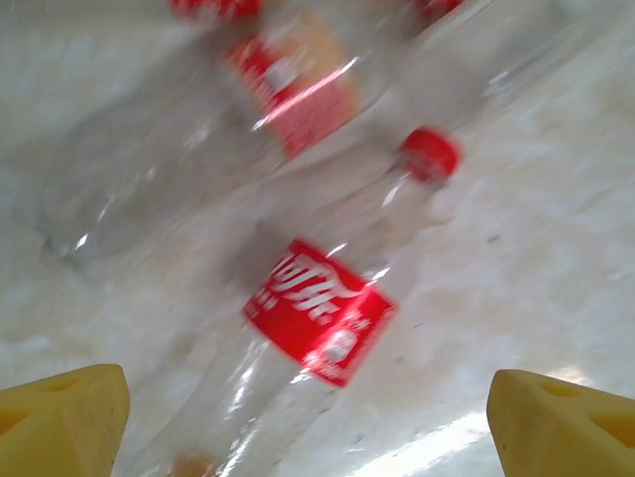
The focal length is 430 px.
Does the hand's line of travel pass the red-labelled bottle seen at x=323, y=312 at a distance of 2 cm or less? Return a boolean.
false
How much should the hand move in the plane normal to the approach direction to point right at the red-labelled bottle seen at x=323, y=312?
0.3 in to the right, 1.6 in down
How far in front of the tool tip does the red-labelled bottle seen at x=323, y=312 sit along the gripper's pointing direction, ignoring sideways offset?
3.2 in
